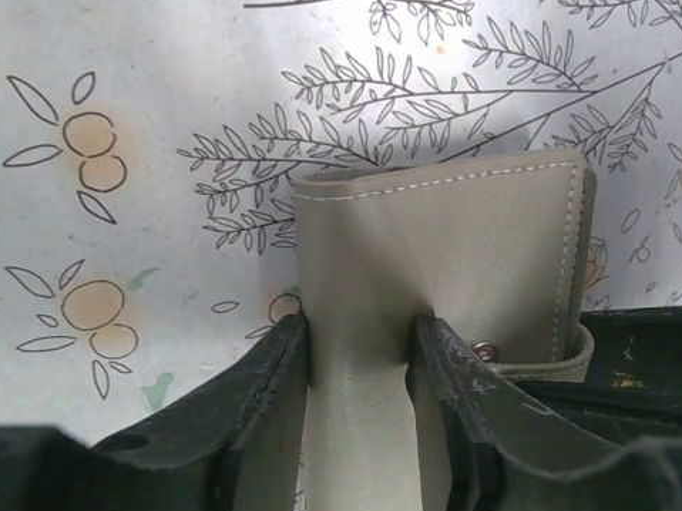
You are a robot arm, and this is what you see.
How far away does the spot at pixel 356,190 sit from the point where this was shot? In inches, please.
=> The spot at pixel 356,190 sits about 5.0 in away.
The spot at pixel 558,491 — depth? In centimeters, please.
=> That's 4.3 cm.
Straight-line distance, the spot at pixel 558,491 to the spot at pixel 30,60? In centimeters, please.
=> approx 11.7 cm
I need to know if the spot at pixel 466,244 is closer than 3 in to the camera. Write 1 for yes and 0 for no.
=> 0
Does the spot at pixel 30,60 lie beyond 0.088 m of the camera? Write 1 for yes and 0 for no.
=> 1
